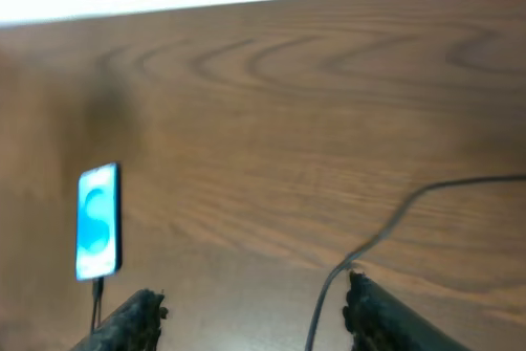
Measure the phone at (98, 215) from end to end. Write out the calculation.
Real span ≈ 15.9 cm
Edge pixels: (98, 168), (98, 277)
Span in pixels = 277 − 168 = 109 px
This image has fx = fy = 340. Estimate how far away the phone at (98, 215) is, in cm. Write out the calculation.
Depth = focal length × real span / span in pixels = 340 × 15.9 / 109 = 49.6 cm
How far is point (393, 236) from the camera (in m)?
0.341
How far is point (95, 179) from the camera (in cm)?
50.6
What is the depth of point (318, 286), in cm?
35.6
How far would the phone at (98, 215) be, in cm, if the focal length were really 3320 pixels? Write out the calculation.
Depth = focal length × real span / span in pixels = 3320 × 15.9 / 109 = 484.3 cm
